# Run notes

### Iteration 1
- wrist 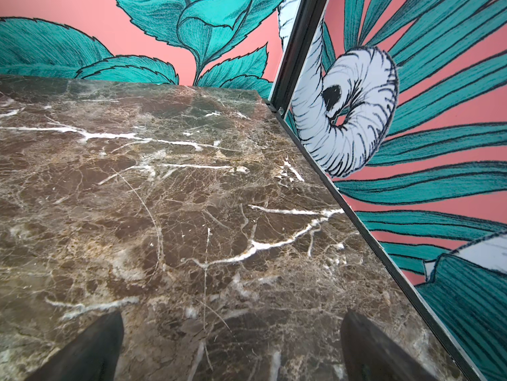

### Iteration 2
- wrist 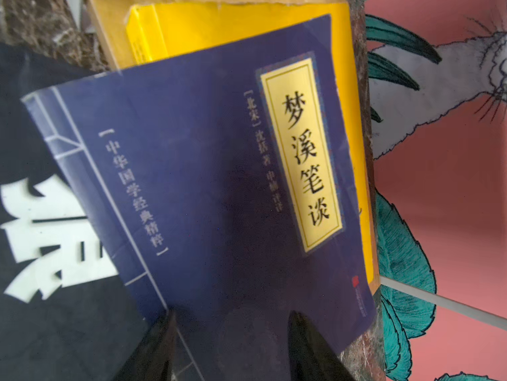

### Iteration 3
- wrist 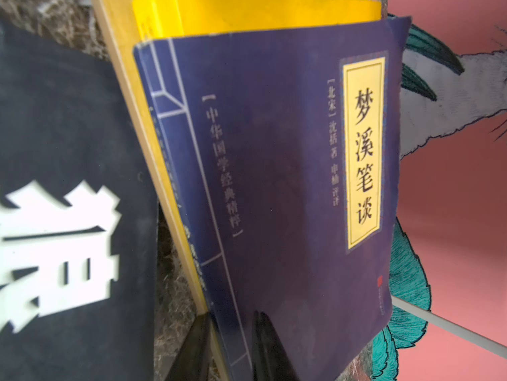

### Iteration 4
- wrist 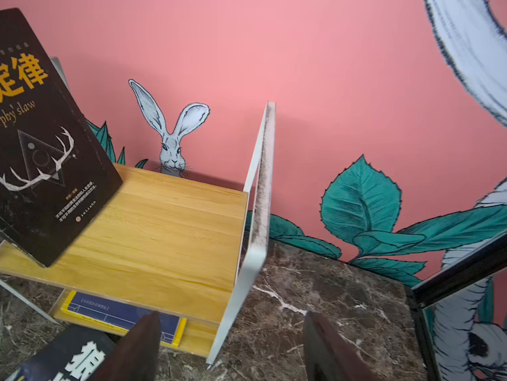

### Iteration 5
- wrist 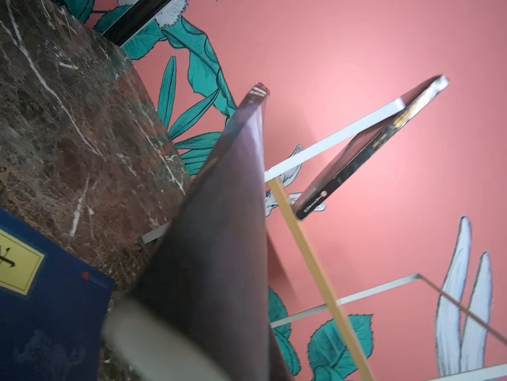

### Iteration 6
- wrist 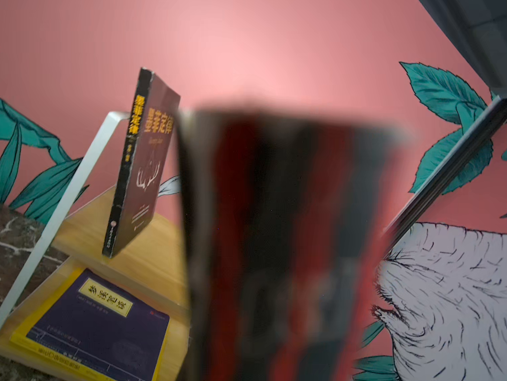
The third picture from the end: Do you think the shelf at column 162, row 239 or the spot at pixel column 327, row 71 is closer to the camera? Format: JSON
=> {"result": "shelf at column 162, row 239"}
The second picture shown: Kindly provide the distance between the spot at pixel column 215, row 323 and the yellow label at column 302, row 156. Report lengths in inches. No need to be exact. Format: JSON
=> {"result_in": 4}
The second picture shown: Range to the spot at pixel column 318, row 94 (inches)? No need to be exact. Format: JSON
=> {"result_in": 5}
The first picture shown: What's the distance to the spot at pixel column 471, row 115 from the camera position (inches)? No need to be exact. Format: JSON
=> {"result_in": 9}
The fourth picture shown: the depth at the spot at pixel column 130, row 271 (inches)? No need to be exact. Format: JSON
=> {"result_in": 10}
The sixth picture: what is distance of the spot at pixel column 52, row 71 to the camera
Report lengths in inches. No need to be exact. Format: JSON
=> {"result_in": 17}
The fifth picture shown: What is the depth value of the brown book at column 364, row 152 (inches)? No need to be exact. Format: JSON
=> {"result_in": 11}
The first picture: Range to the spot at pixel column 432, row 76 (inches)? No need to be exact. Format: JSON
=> {"result_in": 10}
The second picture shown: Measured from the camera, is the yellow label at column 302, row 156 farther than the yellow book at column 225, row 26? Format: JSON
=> {"result": true}
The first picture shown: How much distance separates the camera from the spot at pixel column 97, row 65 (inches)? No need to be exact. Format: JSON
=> {"result_in": 13}
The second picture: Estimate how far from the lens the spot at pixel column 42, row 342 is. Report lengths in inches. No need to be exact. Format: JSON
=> {"result_in": 3}
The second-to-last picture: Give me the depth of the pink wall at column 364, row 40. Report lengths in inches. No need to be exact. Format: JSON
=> {"result_in": 21}
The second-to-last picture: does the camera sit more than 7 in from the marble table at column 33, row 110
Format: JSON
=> {"result": true}
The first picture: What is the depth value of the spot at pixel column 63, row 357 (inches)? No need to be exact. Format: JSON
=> {"result_in": 2}
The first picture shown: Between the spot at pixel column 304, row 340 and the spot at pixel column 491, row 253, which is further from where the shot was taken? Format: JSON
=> {"result": "spot at pixel column 491, row 253"}
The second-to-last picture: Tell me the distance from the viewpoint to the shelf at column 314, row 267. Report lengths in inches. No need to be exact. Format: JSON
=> {"result_in": 11}
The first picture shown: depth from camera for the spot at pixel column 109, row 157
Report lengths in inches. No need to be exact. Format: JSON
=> {"result_in": 9}
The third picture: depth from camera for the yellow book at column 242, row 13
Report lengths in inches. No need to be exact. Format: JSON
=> {"result_in": 3}
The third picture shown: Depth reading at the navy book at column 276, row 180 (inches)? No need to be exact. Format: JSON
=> {"result_in": 4}
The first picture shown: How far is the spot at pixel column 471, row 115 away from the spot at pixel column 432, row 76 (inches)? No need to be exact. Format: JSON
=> {"result_in": 2}
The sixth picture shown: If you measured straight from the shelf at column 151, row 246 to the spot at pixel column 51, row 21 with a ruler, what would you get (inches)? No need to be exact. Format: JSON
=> {"result_in": 18}
